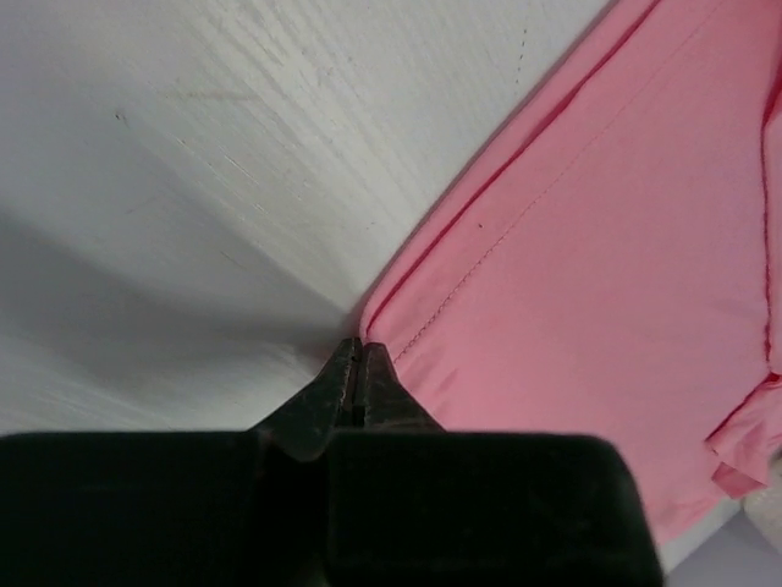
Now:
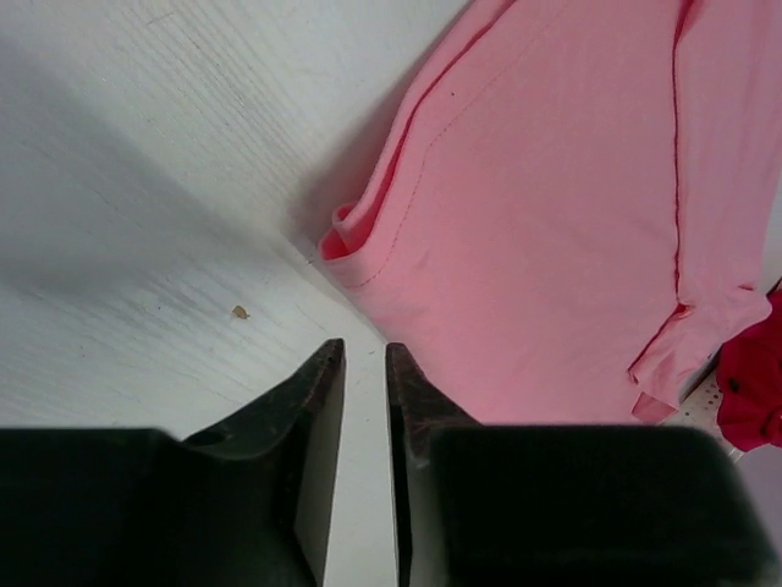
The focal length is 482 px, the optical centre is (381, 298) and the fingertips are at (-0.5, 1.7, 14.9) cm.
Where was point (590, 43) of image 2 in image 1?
[651, 144]
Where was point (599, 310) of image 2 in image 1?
[667, 391]
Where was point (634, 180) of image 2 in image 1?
[711, 264]
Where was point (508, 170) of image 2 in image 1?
[552, 281]
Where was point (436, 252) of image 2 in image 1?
[466, 369]
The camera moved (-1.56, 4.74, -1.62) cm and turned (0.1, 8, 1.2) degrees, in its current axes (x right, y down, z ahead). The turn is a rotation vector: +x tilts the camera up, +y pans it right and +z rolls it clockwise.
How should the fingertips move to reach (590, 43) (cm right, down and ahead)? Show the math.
Match in image 1: (651, 144)
Lens distortion: small
Corrected for the turn = (651, 144) rotated by (-0.1, -8, -1.2) degrees = (565, 150)
Disparity in y = 150 - 43 = 107 px
Pixels from centre = 150 - 298 = -148 px
Depth = (focal length × move down - pixels from centre × move ahead) / disparity = (482 × 4.74 - (-148) × (-1.62)) / 107 = (2284.68 - 239.76) / 107 = 2044.92 / 107 = 19.1 cm
Right of the camera ≈ 8.4 cm
Down from the camera ≈ -10.2 cm
From the fingertips = (right, down, depth) - fingertips = (8.4, -10.2, 19.1) - (-0.5, 1.7, 14.9) = (8.9, -11.9, 4.2) cm
Between the fingers? no
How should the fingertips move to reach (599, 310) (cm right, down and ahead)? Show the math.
Match in image 1: (667, 391)
Lens distortion: small
Corrected for the turn = (667, 391) rotated by (-0.1, -8, -1.2) degrees = (584, 381)
Disparity in y = 381 - 310 = 71 px
Pixels from centre = 381 - 298 = 83 px
Depth = (focal length × move down - pixels from centre × move ahead) / disparity = (482 × 4.74 - 83 × (-1.62)) / 71 = (2284.68 - (-134.46)) / 71 = 2419.14 / 71 = 34.1 cm
Right of the camera = (x - centre x) × depth / focal length = (599 - 381) × 34.1 / 482 = 15.4 cm
Down from the camera = (y - centre y) × depth / focal length = (310 - 298) × 34.1 / 482 = 0.8 cm
From the fingertips = (right, down, depth) - fingertips = (15.4, 0.8, 34.1) - (-0.5, 1.7, 14.9) = (15.9, -0.9, 19.2) cm
Between the fingers? no
